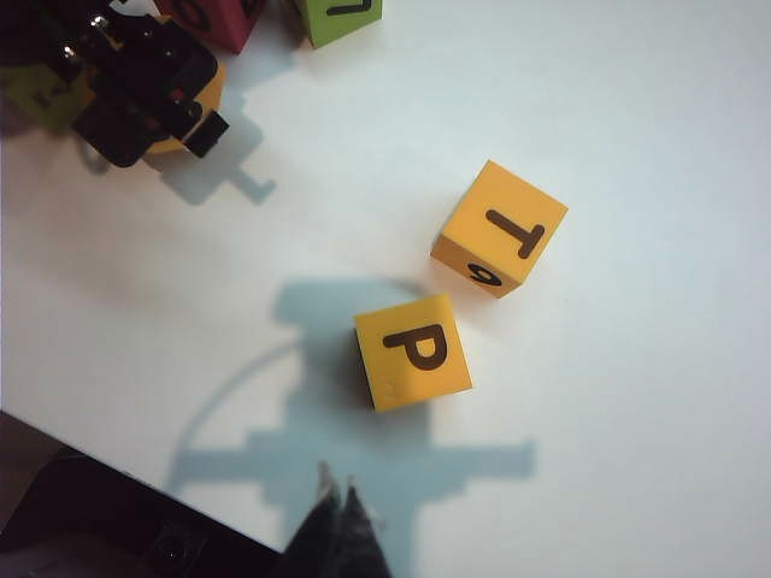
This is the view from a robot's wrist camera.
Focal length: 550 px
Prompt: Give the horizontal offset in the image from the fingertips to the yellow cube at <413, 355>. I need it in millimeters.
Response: 16 mm to the right

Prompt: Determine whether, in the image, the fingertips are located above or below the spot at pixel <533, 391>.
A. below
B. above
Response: A. below

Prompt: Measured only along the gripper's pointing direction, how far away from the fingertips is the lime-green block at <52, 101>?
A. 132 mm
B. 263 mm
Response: B. 263 mm

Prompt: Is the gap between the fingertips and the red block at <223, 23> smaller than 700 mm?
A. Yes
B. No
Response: A. Yes

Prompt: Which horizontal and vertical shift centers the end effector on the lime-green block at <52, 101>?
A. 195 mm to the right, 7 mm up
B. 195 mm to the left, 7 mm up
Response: B. 195 mm to the left, 7 mm up

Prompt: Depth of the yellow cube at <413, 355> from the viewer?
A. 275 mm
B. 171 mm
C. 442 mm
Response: A. 275 mm

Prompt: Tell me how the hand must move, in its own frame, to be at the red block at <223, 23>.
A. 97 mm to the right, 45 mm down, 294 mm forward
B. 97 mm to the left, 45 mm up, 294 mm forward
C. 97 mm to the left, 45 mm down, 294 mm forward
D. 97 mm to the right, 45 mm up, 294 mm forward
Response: B. 97 mm to the left, 45 mm up, 294 mm forward

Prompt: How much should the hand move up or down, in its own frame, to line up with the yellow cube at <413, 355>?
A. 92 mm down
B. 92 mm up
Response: A. 92 mm down

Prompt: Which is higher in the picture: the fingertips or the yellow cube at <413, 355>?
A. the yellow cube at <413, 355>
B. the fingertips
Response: A. the yellow cube at <413, 355>

